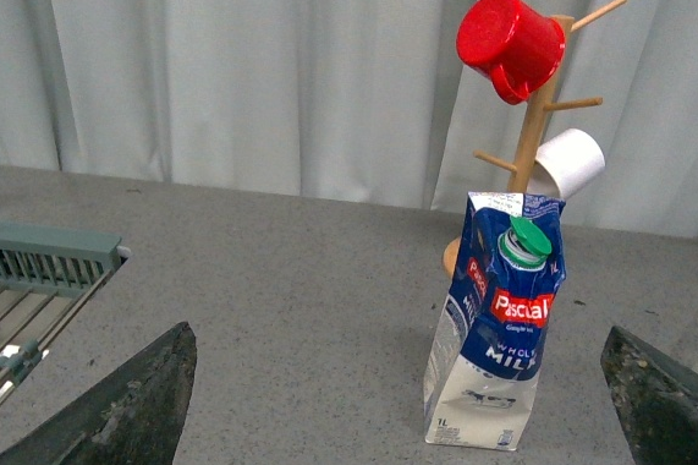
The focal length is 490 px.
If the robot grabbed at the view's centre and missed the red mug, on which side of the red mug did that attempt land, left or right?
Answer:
Left.
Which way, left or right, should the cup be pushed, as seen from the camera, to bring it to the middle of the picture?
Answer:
Left.
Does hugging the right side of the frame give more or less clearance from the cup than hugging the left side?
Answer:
Less.
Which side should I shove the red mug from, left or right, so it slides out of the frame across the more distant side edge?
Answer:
Right.
